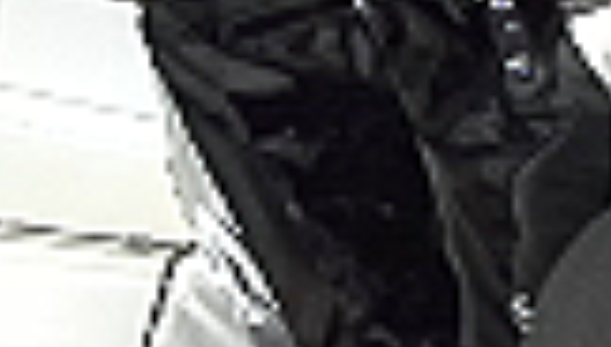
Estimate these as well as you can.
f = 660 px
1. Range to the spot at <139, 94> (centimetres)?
184.4 centimetres.
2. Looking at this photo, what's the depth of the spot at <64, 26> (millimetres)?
1639 millimetres.
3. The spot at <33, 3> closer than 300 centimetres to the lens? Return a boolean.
True
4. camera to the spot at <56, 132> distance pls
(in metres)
1.934 metres.
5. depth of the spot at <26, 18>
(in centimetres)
161.7 centimetres.
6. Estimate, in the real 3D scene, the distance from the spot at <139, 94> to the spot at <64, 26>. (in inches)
10.8 inches.
